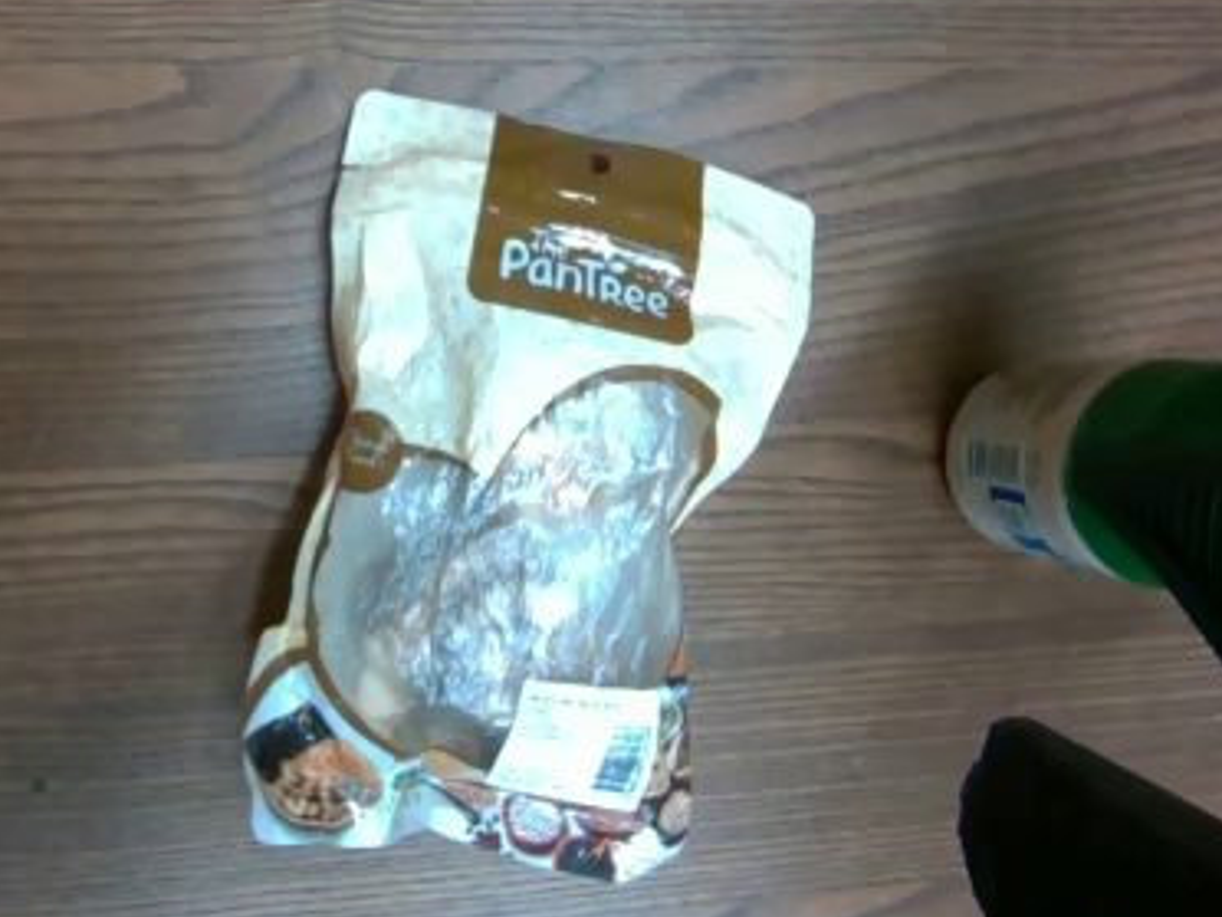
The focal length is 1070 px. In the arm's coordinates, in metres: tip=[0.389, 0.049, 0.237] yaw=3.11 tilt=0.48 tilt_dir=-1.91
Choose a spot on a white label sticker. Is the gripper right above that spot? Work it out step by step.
White label sticker: at (583, 744)
Where the gripper would land: (333, 501)
Offset right in the image ≈ 0.073 m
Offset up in the image ≈ -0.071 m
Image right, in the arm's axes = (cos(yaw), sin(yaw)) = (cos(3.11), sin(3.11)) = (-1.000, 0.032)
Image up, in the arm's axes = (-sin(yaw), cos(yaw)) = (-0.032, -1.000)
Move = offset right × image right + offset up × image up = 0.073 × (-1.000, 0.032) + (-0.071) × (-0.032, -1.000) = (-0.071, 0.073) m
New position = tip + move = (0.389, 0.049) + (-0.071, 0.073) = (0.318, 0.122) m
Distance to move = √((-0.071)² + 0.073²) = 0.102 m
Lined up (within 0.02 m)? 0.102 ≥ 0.02, so no
